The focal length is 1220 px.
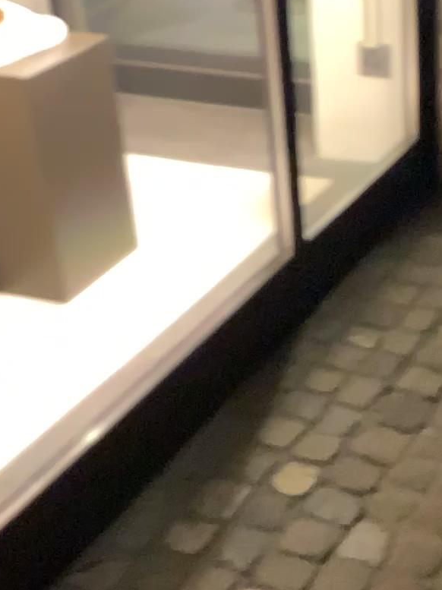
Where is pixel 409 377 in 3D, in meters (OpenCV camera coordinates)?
(0.37, 0.16, 2.39)

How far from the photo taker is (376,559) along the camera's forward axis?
194 cm

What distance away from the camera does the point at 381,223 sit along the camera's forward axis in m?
3.00

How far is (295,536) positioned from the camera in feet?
6.56

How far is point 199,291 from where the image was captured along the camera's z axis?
2584mm

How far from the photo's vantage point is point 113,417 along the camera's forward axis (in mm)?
2090

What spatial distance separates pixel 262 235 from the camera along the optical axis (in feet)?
8.37

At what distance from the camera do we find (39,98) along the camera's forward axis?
2.53 metres

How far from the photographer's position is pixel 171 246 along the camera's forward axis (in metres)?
2.86

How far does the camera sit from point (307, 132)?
2.87 metres
